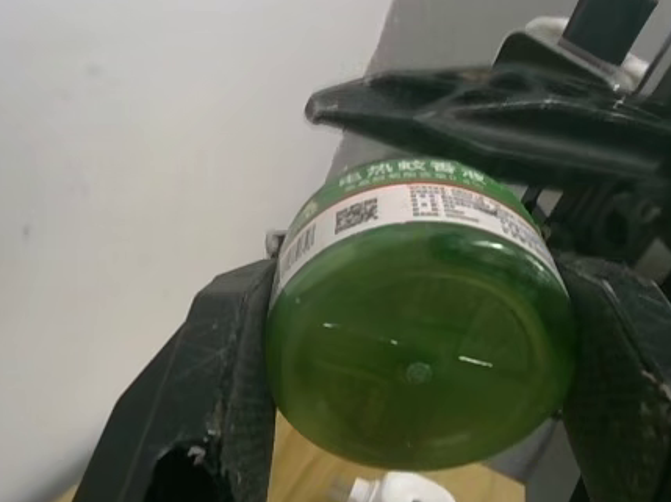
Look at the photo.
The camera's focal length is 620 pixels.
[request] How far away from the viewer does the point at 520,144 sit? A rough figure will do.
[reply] 4 in
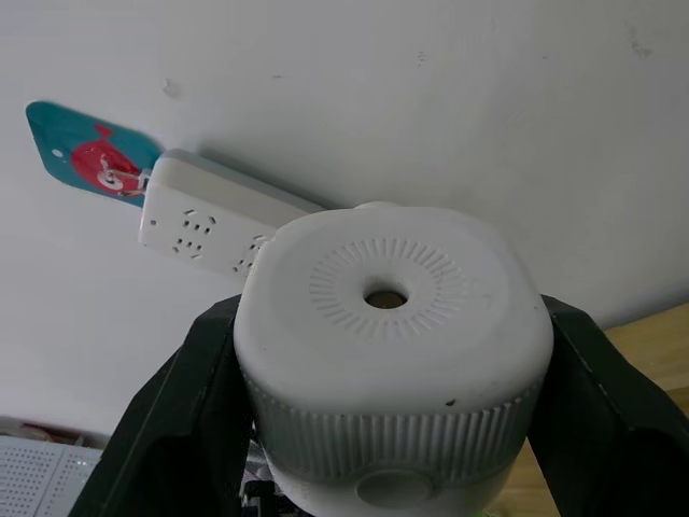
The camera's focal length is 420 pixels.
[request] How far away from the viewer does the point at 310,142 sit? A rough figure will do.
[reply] 9 in
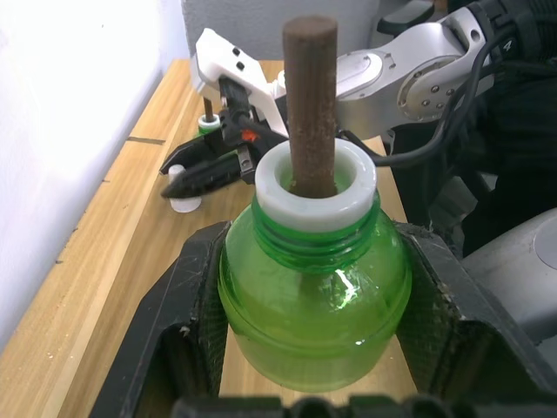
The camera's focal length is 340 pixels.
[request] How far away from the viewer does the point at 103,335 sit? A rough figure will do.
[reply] 9 in
